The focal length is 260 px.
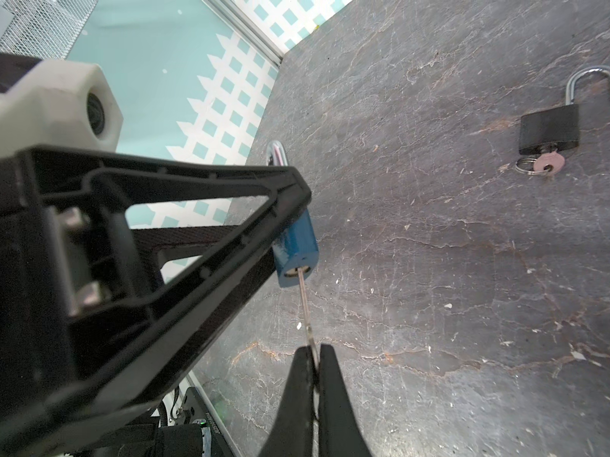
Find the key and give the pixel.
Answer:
(304, 305)

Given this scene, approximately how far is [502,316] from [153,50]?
0.738 metres

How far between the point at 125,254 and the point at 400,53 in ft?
1.263

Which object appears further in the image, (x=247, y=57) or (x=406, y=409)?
(x=247, y=57)

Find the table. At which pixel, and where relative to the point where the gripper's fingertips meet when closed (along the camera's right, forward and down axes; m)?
[431, 277], offset (0.105, 0.118, -0.008)

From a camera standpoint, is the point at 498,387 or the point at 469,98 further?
the point at 469,98

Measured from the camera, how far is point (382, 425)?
208 mm

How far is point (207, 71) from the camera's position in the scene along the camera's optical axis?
632 mm

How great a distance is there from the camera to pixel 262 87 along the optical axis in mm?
726

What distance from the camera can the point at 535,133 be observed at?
17.7cm

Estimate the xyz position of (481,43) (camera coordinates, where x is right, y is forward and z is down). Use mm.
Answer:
(179, 245, -176)

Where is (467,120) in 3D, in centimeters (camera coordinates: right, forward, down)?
(15.4, 23.2, -9.6)

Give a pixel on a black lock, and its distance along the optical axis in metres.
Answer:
(548, 128), 0.173 metres

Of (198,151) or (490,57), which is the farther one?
(198,151)

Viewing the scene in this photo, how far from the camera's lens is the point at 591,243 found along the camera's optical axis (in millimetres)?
149

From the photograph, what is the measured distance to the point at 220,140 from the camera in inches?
26.09

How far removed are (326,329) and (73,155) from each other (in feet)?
0.835

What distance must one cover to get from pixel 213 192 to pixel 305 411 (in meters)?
0.069

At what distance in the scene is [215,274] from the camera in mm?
73

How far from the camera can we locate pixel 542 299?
0.521ft
